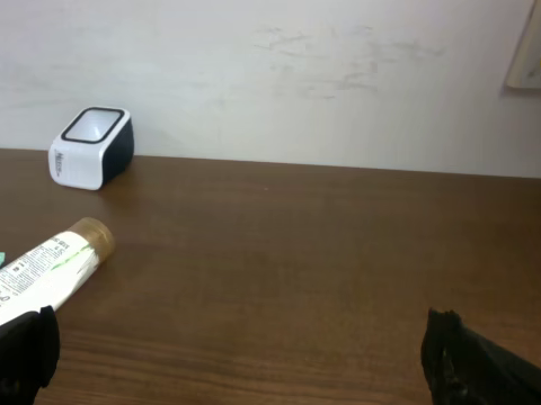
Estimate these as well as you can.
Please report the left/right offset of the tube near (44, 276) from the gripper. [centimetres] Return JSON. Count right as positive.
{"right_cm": -16.0}
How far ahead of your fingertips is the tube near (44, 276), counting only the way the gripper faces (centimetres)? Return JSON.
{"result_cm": 18.4}
